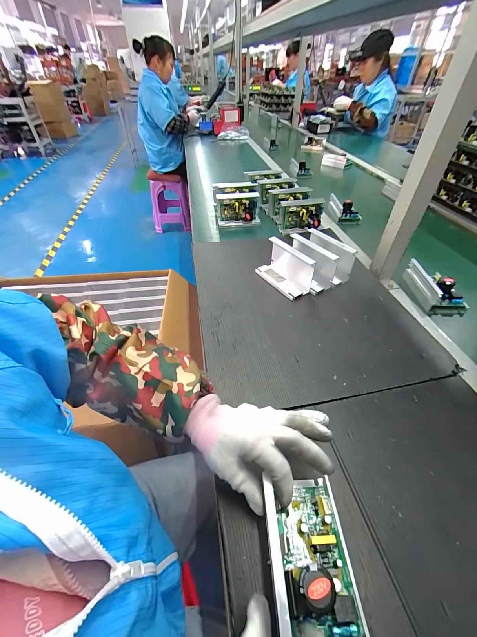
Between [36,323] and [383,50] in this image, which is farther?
[383,50]

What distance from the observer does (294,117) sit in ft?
6.37

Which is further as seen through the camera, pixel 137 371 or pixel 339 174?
pixel 339 174

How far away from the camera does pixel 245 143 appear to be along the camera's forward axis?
5.547 feet

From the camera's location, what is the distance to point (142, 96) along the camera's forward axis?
1795 millimetres

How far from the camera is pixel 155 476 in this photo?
0.49 metres

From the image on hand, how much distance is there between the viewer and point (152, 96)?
1773 millimetres

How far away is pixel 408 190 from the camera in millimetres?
473

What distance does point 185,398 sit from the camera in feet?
0.97

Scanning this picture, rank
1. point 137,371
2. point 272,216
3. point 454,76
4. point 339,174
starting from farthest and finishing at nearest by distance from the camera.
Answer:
point 339,174
point 272,216
point 454,76
point 137,371

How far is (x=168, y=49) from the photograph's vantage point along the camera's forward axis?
1703 millimetres

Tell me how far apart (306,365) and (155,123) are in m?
2.02

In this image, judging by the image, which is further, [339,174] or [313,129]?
[313,129]

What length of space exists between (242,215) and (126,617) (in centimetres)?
81.5

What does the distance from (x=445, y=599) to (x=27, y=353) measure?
1.432 ft

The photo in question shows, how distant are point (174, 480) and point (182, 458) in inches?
2.23

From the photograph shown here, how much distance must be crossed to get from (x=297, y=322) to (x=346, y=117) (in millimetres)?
2036

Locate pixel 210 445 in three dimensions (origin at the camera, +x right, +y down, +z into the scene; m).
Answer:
(-0.030, 0.135, 0.279)

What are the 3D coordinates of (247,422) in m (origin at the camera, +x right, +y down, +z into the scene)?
(0.010, 0.115, 0.291)

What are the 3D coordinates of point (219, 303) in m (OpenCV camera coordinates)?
(-0.038, -0.030, 0.538)

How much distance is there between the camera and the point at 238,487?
10.70 inches

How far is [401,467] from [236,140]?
193.4 cm

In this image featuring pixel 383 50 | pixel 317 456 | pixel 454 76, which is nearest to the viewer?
pixel 317 456
